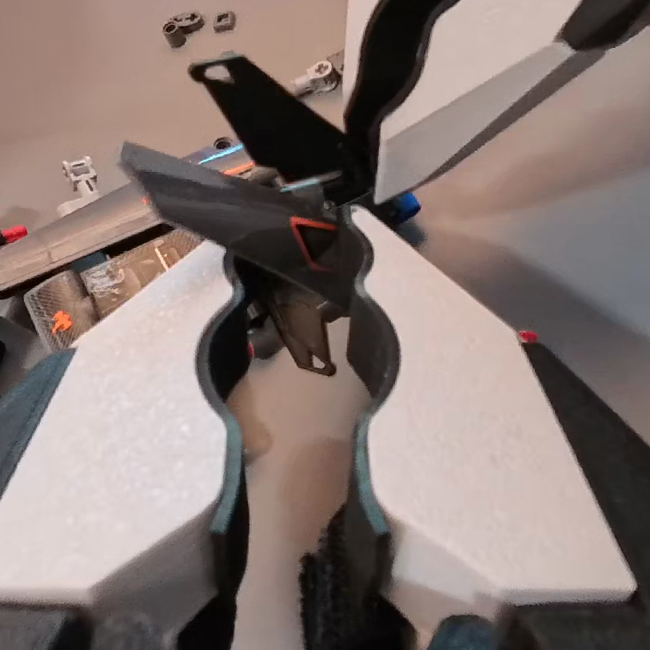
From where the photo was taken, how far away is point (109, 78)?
261 millimetres

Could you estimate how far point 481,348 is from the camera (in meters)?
0.095

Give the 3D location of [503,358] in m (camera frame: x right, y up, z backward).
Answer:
(0.025, -0.004, -0.093)

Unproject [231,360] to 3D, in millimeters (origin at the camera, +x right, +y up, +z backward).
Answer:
(-16, -5, -105)

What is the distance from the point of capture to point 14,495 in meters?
0.072

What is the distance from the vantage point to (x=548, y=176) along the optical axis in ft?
0.631

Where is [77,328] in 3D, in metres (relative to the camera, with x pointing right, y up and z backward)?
(-0.063, 0.000, -0.160)

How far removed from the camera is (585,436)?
0.268ft

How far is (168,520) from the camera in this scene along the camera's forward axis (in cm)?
7.0

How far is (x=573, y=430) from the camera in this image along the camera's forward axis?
8.2 centimetres

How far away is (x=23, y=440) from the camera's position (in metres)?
0.078

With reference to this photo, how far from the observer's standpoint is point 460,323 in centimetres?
9.9
